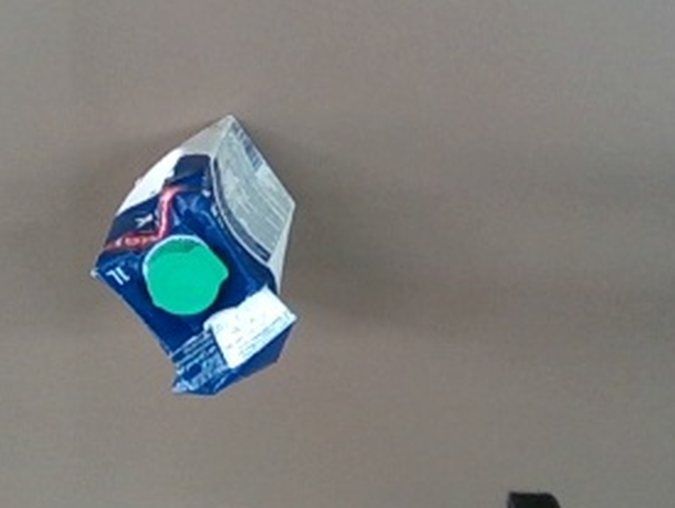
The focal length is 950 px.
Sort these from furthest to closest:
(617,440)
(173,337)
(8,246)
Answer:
(617,440)
(8,246)
(173,337)

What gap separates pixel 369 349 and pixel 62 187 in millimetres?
219

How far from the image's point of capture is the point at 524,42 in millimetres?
565

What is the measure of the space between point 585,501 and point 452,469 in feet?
0.311

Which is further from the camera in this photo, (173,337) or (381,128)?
(381,128)

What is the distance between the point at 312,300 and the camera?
0.609m

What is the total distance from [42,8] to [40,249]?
149 millimetres

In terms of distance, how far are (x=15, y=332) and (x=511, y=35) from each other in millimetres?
361

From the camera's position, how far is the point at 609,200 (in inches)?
23.58

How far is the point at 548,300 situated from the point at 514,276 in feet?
0.094

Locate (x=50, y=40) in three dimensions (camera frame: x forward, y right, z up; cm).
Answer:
(54.9, -17.1, 12.7)

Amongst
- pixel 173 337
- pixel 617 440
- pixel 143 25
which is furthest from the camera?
pixel 617 440

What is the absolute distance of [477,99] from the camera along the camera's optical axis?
57.4 centimetres

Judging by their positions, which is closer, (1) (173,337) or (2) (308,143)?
(1) (173,337)

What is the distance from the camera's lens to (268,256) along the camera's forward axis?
1.624ft

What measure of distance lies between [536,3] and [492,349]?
0.221 metres

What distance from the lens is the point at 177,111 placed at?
1.858 ft

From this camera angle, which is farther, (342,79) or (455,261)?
(455,261)

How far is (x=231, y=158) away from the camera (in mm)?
512

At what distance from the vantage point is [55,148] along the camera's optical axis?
0.569 m

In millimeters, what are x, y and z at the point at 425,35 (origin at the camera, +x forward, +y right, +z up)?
(560, 52, 130)

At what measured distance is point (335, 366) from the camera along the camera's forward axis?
0.625 metres

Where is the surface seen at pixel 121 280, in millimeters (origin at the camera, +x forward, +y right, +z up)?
(407, -93, -11)
